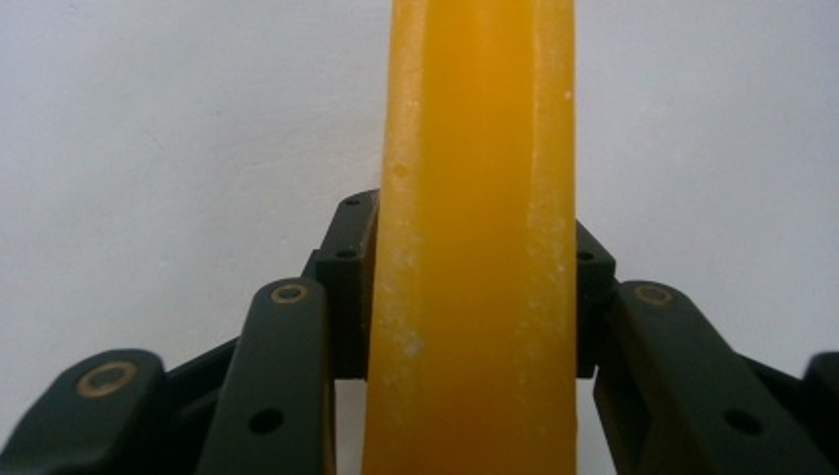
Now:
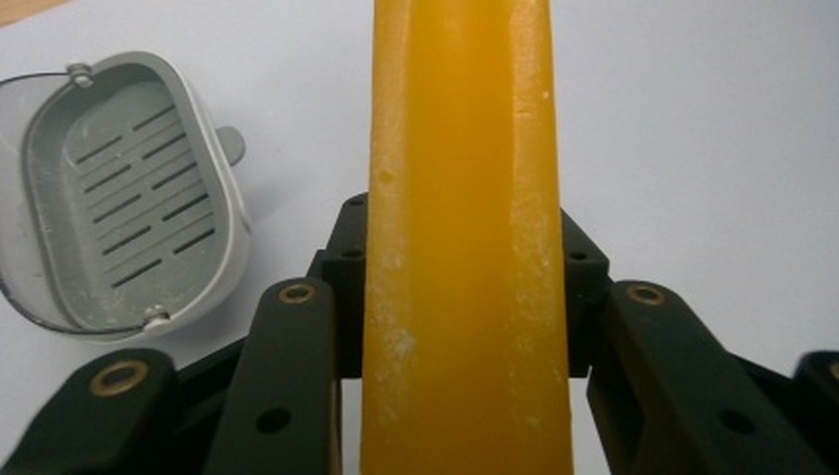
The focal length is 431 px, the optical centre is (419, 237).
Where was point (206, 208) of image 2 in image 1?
out of view
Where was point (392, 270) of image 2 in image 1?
moved
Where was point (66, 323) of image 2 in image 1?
out of view
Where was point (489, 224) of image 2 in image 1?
moved
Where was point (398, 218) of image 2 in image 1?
moved
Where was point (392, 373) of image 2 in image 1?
moved
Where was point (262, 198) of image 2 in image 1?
out of view
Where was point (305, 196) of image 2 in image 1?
out of view
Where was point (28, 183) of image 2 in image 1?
out of view
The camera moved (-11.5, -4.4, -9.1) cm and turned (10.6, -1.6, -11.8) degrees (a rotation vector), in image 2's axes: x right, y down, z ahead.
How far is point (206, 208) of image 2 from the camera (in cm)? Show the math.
Same point in image 1: out of view, so can't triangulate
Estimated depth ~ 18.2 cm
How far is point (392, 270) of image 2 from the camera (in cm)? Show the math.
Same point in image 1: it moved, so can't triangulate
Estimated depth ~ 7.3 cm
